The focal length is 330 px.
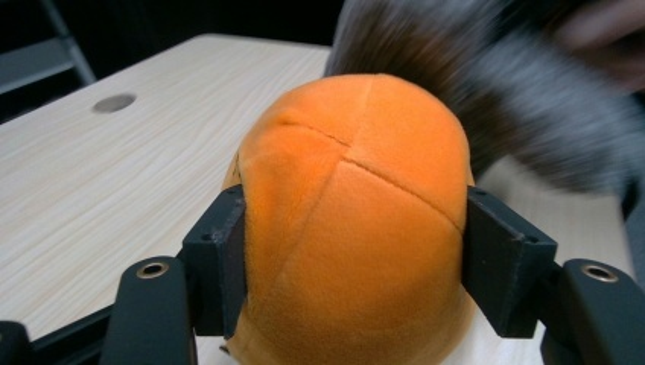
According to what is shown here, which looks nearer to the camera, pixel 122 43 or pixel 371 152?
pixel 371 152

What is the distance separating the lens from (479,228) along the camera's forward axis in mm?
84

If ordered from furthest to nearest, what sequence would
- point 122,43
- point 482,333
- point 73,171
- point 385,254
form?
point 122,43, point 73,171, point 482,333, point 385,254

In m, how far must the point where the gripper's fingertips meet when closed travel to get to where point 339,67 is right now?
0.072

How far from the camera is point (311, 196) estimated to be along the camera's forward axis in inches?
3.12

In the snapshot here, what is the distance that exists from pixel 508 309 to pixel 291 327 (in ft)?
0.166

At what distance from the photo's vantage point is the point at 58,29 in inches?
62.45

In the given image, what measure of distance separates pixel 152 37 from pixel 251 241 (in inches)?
66.01

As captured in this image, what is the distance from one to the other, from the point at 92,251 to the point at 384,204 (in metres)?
0.241

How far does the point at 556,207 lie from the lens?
0.239 m

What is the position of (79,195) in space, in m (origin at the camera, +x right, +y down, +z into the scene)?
(-0.208, 0.011, 0.281)

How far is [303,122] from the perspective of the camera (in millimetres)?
87

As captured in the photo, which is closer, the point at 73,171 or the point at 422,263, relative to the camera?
the point at 422,263

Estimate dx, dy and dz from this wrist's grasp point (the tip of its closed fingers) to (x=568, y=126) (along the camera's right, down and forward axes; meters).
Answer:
(0.087, -0.029, 0.015)

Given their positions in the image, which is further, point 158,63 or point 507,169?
point 158,63

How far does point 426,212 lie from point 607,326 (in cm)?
3.8

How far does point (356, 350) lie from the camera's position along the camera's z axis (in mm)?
81

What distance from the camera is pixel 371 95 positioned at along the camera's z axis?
0.295 feet

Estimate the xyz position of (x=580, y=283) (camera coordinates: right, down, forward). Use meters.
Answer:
(0.048, 0.019, 0.061)

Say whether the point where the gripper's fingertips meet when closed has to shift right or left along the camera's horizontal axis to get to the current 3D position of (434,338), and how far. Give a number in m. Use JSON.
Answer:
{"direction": "right", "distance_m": 0.020}

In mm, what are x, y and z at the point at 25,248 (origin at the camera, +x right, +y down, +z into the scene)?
(-217, 48, 239)

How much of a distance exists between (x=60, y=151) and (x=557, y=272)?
16.39 inches

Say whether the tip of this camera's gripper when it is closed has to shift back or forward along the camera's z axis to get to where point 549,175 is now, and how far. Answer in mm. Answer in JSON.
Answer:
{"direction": "forward", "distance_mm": 26}

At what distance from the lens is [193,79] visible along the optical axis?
0.447 metres

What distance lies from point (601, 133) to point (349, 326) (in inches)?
4.80

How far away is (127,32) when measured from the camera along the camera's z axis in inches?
60.51

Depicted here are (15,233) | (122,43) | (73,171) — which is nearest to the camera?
(15,233)
